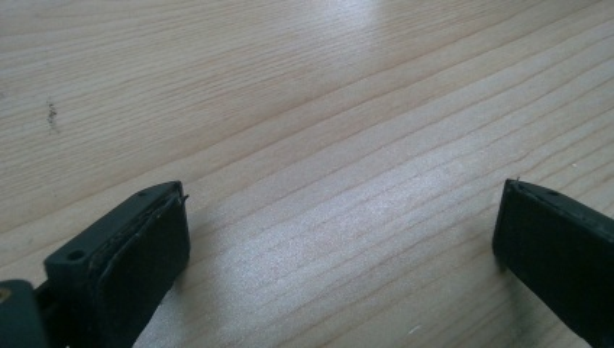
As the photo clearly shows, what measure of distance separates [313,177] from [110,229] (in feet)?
0.23

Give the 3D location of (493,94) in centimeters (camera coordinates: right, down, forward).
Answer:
(8.0, -3.4, 13.4)

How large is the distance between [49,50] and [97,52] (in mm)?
21

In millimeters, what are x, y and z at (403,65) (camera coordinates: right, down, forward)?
(43, -48, 139)

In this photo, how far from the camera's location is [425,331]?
96 millimetres

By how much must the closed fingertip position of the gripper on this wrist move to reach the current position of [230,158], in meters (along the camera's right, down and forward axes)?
(-0.038, -0.013, 0.005)

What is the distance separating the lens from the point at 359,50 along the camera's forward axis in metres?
0.14

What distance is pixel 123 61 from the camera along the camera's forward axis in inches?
5.32

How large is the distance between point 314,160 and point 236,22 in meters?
0.08

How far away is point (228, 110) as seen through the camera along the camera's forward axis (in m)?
0.13

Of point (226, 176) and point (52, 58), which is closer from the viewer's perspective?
point (226, 176)

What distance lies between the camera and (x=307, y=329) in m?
0.10

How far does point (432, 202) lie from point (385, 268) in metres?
0.03

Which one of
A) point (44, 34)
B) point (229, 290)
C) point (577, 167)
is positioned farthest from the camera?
point (44, 34)

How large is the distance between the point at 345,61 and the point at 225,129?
0.06m

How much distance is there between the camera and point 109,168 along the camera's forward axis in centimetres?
11.4

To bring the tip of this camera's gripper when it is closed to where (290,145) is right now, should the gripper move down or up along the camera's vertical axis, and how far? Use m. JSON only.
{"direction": "up", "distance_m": 0.018}

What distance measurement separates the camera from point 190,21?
0.15 meters

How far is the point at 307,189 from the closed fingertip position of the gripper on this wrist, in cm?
1.0

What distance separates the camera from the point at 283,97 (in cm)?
13.0

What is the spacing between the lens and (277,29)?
144mm

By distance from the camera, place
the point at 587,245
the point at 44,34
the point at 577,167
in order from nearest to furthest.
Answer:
the point at 587,245 → the point at 577,167 → the point at 44,34

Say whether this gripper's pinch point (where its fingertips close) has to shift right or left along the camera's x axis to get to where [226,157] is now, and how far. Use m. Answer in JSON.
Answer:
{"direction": "left", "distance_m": 0.040}

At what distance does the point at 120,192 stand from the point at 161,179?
14 millimetres

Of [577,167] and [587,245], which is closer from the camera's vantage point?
[587,245]

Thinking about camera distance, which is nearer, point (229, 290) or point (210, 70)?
point (229, 290)

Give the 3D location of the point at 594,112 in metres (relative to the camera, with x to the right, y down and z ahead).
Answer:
(0.121, -0.026, 0.131)
